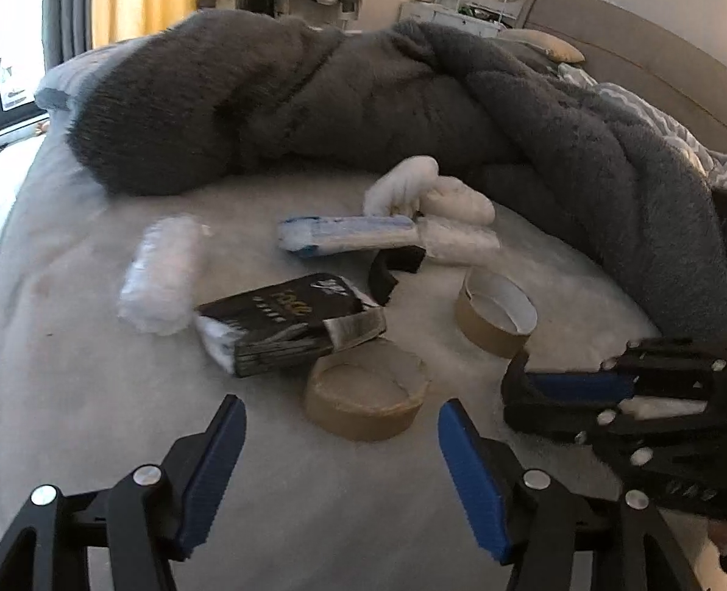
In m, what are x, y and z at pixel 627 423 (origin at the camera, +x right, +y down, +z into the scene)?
(0.103, 0.048, 0.112)

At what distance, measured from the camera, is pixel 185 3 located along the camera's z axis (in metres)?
1.16

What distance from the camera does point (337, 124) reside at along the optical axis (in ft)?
0.85

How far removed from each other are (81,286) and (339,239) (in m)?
0.15

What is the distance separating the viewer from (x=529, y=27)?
4.654 feet

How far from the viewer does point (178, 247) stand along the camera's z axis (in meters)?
0.16

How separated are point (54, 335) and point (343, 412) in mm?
147

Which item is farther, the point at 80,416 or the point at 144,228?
the point at 144,228

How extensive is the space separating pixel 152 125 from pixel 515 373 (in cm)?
25.5

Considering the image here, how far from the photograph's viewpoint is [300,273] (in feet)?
0.71

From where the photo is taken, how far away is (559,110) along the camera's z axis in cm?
28.6

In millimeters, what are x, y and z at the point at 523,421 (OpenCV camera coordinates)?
(72, 55, 150)

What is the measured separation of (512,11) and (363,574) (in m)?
2.35

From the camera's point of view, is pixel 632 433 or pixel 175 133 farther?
pixel 175 133

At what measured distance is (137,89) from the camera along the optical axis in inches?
6.97

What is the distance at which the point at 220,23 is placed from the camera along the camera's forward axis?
20.3 centimetres

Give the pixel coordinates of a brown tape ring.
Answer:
(366, 391)

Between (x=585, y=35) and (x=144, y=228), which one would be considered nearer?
(x=144, y=228)
